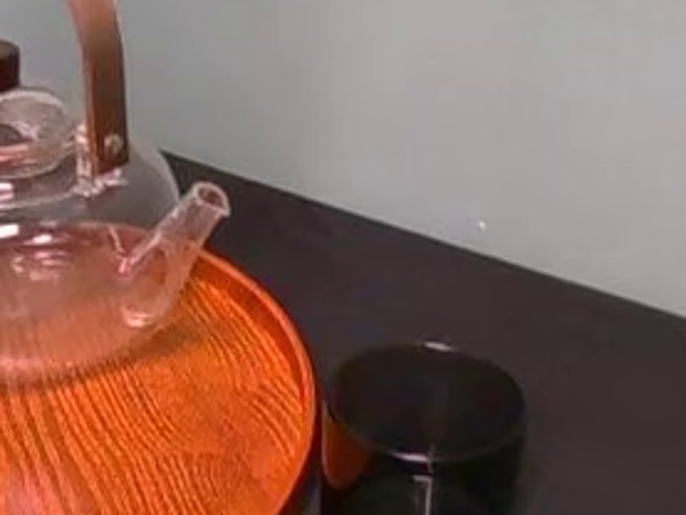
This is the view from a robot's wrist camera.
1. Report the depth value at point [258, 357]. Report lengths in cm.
Around 43.2 centimetres.
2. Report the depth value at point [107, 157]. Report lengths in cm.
Around 38.3 centimetres.
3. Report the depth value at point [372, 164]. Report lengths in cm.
Around 58.1 centimetres.
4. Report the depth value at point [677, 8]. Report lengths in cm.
Around 44.8 centimetres.
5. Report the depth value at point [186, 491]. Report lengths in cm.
Around 35.1 centimetres.
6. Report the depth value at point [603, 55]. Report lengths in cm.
Around 47.7 centimetres.
